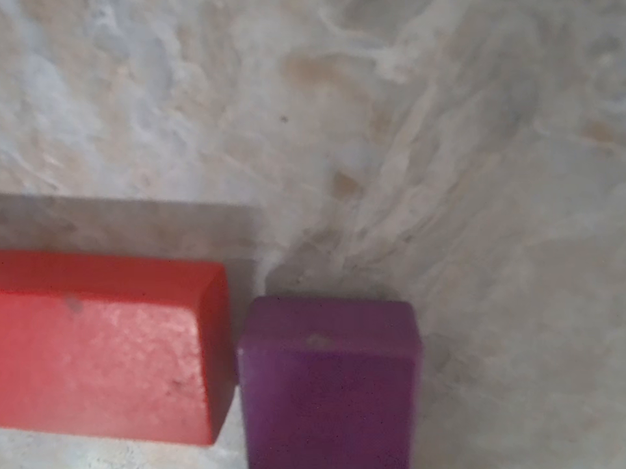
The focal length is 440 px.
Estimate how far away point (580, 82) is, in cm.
6.8
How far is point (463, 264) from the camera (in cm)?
8.1
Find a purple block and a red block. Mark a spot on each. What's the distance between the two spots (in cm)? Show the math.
Purple block: pixel (327, 354), depth ≈ 7.0 cm
Red block: pixel (32, 340), depth ≈ 7.6 cm
Difference across the image ≈ 5.1 cm
Depth difference = 7.6 - 7.0 = 0.6 cm
Total distance = √(difference across the image² + depth difference²) = √(5.1² + 0.6²) = 5.1 cm
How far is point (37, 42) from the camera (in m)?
0.074
